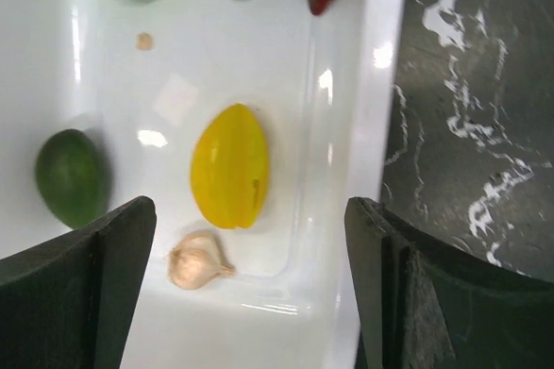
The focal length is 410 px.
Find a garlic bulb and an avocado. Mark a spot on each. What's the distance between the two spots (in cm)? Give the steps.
Garlic bulb: pixel (196, 265), depth ≈ 33.3 cm
Avocado: pixel (72, 171), depth ≈ 34.0 cm
Difference in the image plane ≈ 13.0 cm
Depth difference = 34.0 − 33.3 = 0.7 cm
Straight-line distance = √(difference in the image plane² + depth difference²) = √(13.0² + 0.7²) = 13.0 cm
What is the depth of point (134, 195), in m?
0.39
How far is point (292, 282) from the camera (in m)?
0.36
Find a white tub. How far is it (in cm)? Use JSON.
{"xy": [8, 62], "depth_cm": 32.8}
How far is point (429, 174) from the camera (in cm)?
31.6
